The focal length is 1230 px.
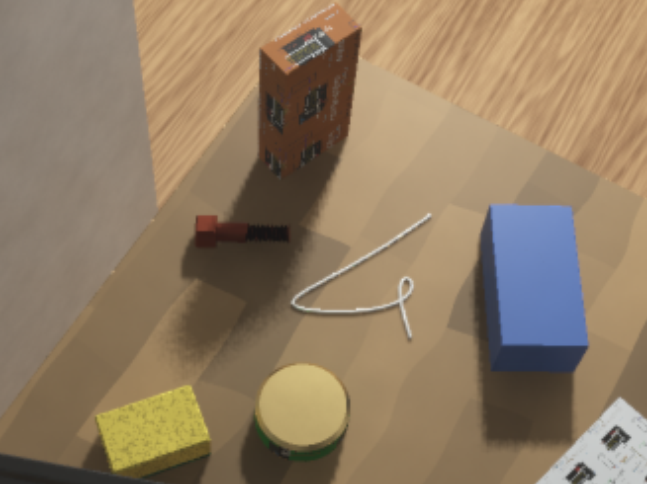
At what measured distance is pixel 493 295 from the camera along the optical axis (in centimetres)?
114.6

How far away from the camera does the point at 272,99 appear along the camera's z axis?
1147mm

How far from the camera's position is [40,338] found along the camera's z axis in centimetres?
173.2

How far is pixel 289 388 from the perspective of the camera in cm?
109.3

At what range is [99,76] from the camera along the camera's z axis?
1.509 metres

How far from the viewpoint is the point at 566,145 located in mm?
2169

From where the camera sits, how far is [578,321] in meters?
1.117

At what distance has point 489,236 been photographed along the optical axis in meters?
1.172
